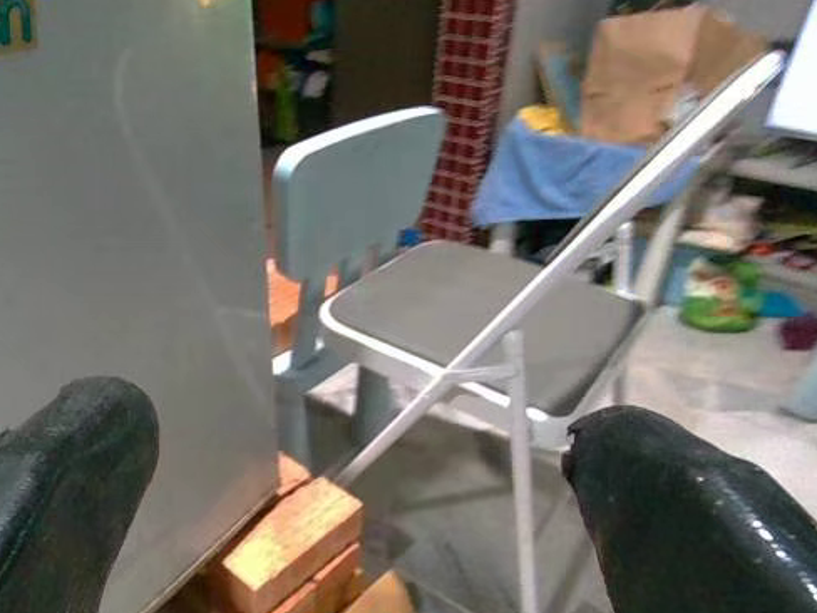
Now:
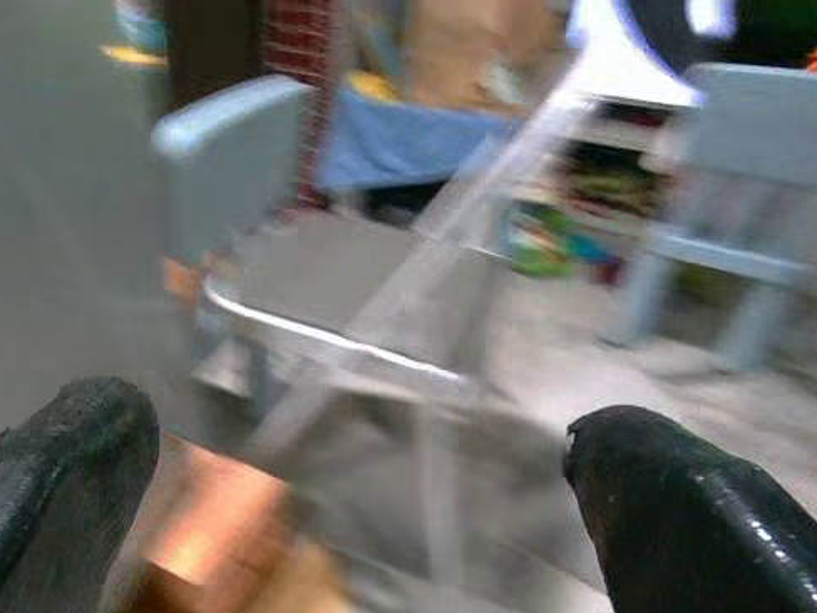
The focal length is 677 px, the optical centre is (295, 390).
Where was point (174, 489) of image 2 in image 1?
[257, 497]
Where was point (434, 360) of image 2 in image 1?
[535, 404]
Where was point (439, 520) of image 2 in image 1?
[528, 575]
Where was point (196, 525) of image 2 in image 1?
[274, 535]
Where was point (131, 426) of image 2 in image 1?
on the gripper
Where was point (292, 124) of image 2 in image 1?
[429, 153]
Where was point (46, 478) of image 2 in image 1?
on the gripper
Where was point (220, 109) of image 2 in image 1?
[347, 134]
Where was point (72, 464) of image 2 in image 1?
on the gripper
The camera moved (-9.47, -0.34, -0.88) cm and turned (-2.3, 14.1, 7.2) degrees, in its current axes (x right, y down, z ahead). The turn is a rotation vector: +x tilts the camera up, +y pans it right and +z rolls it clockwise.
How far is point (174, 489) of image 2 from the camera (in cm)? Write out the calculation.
In image 1: (257, 497)
Lens distortion: small
With the camera's turn undone = (257, 497) rotated by (2.3, -14.1, -7.2) degrees = (98, 488)
Disparity in x = 98 − 174 = -76 px
Pixels from centre = 98 − 295 = -197 px
Depth = (focal length × move right − pixels from centre × move ahead) / disparity = (677 × (-9.47) − (-197) × (-0.88)) / (-76) = (-6411.19 − 173.36) / (-76) = -6584.55 / (-76) = 86.6 cm
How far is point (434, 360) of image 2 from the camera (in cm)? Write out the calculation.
In image 1: (535, 404)
Lens distortion: small
With the camera's turn undone = (535, 404) rotated by (2.3, -14.1, -7.2) degrees = (358, 358)
Disparity in x = 358 − 434 = -76 px
Pixels from centre = 358 − 295 = 63 px
Depth = (focal length × move right − pixels from centre × move ahead) / disparity = (677 × (-9.47) − 63 × (-0.88)) / (-76) = (-6411.19 − (-55.44)) / (-76) = -6355.75 / (-76) = 83.6 cm
